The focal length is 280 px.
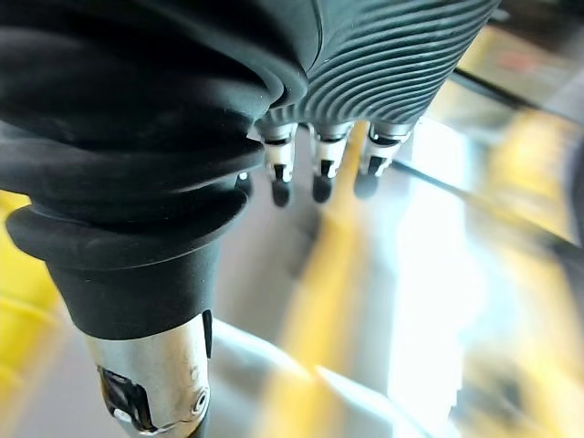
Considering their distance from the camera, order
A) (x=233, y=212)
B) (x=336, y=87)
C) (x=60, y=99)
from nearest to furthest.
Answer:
(x=60, y=99) → (x=233, y=212) → (x=336, y=87)

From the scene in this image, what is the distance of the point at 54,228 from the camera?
0.163 feet

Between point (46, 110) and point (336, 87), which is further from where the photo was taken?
point (336, 87)

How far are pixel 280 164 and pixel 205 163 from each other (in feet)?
0.551

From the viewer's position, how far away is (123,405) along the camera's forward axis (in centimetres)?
7.3

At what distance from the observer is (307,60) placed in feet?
0.202

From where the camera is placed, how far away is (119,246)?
0.049 meters

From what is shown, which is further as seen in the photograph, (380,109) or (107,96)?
(380,109)

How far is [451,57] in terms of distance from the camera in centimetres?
6.8

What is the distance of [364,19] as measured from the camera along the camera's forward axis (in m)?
0.058

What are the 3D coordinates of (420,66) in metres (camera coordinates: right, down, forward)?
(0.036, -0.044, 0.073)

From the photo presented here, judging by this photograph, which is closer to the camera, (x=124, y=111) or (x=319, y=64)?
(x=124, y=111)

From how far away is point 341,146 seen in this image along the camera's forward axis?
0.176 meters

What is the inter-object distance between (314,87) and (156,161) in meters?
0.065

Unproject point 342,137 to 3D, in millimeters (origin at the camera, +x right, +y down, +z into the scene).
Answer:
(36, -59, 172)

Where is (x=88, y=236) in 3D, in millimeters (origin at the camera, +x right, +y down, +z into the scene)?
(-35, 1, 49)

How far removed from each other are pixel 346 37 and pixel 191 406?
106 millimetres

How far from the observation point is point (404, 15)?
0.199ft

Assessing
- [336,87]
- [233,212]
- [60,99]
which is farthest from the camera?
[336,87]

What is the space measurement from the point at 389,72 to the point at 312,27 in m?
0.040

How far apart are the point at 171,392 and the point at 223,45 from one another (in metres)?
0.084

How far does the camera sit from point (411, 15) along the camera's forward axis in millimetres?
62

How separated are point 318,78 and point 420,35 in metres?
0.030
